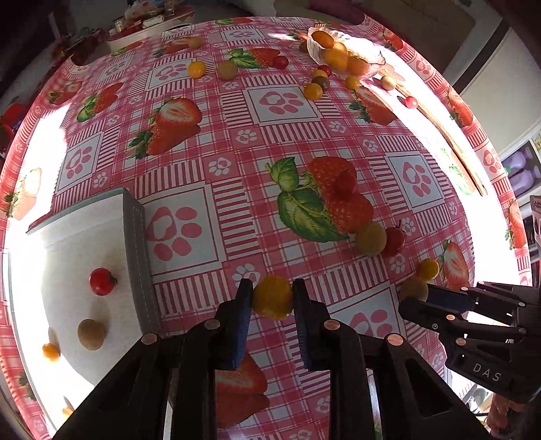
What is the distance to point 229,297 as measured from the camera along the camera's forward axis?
0.141 metres

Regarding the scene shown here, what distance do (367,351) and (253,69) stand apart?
1.020 feet

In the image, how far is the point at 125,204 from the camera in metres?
0.116

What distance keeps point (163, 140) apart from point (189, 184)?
0.211ft

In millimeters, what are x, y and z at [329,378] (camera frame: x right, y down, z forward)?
(44, 114, 129)

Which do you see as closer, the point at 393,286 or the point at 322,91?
the point at 393,286

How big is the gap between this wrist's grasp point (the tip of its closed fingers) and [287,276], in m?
0.022

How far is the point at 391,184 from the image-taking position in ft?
0.603

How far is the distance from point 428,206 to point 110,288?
31.1cm

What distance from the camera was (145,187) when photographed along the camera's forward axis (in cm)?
15.7

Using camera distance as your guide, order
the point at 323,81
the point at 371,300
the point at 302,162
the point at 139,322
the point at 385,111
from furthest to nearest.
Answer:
1. the point at 385,111
2. the point at 323,81
3. the point at 302,162
4. the point at 371,300
5. the point at 139,322

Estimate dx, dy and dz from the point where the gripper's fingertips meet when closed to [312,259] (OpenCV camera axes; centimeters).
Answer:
(3.1, -1.4, 2.4)

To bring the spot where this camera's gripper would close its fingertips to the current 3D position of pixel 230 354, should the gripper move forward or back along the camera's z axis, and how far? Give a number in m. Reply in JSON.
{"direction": "back", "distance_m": 0.063}

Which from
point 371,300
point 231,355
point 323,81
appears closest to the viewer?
point 231,355

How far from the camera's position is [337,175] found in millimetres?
167

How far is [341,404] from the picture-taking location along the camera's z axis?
1.63 inches

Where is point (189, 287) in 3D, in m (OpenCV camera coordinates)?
(-0.061, 0.041, 0.139)

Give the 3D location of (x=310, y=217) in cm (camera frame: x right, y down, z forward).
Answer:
(3.0, -1.1, 16.4)

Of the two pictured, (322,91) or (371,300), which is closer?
(371,300)

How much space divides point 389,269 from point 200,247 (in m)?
0.156

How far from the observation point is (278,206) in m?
0.164

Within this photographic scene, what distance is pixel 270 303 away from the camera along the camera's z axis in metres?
0.108

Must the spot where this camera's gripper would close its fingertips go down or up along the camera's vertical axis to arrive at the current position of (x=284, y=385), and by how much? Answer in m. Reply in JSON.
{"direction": "down", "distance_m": 0.080}

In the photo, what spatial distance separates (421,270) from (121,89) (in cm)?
44.3

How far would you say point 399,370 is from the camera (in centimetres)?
4.8

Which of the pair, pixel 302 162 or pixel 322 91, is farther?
pixel 322 91

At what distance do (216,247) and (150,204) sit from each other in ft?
0.232
